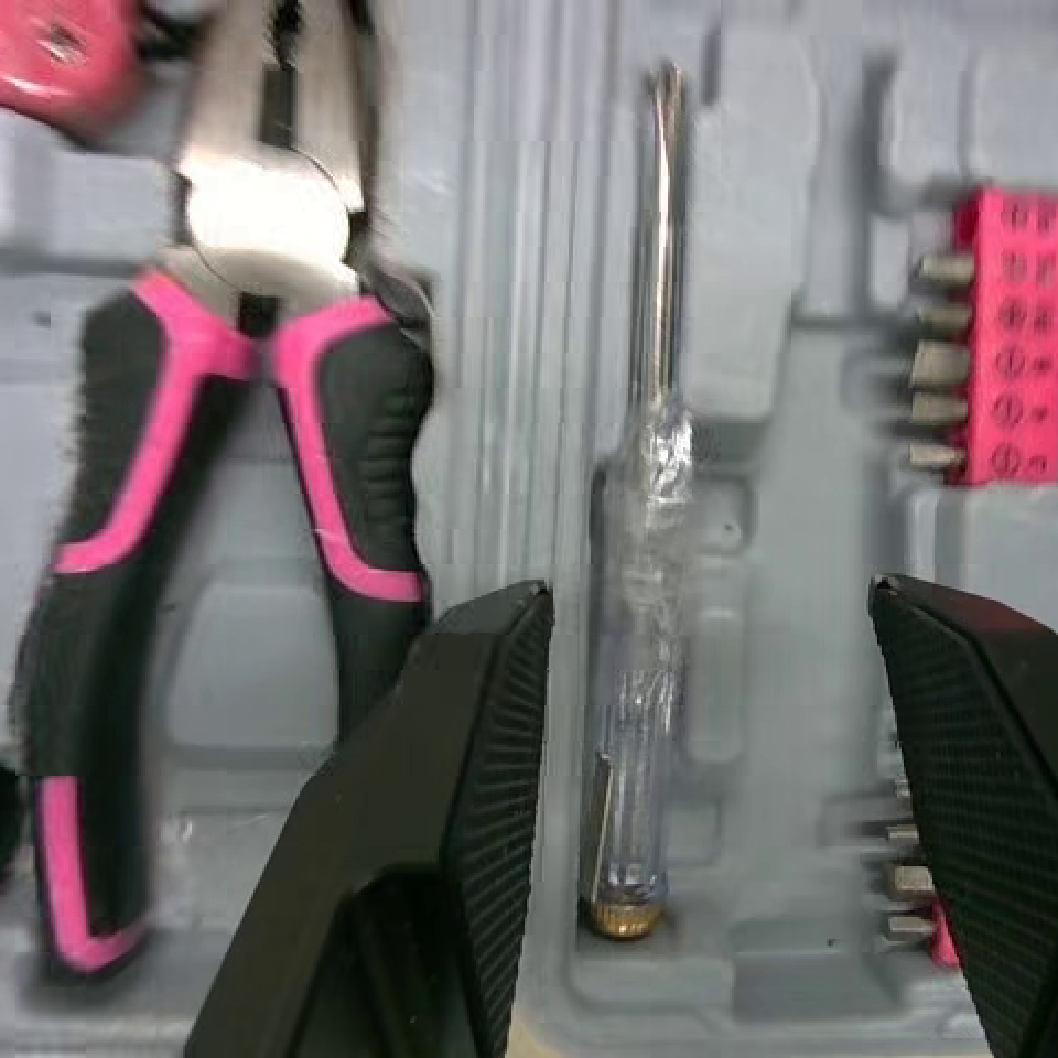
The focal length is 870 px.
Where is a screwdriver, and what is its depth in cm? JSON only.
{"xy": [642, 640], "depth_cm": 13.6}
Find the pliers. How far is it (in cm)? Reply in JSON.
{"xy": [270, 166], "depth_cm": 12.6}
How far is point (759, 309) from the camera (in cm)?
13.3
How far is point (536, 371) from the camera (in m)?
0.129
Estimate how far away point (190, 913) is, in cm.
13.4
